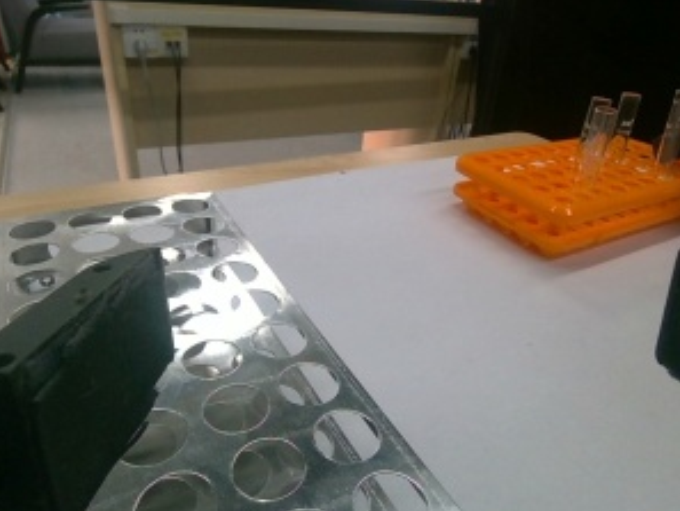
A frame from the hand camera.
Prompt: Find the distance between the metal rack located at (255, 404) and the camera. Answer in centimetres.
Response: 15.0 cm

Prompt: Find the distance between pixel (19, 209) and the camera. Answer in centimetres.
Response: 44.8 cm

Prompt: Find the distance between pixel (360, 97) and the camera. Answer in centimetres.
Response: 181.3 cm

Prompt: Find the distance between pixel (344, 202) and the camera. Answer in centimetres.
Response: 45.4 cm

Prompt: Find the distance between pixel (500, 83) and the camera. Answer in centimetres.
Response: 149.9 cm

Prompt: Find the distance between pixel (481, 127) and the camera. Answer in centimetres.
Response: 159.8 cm

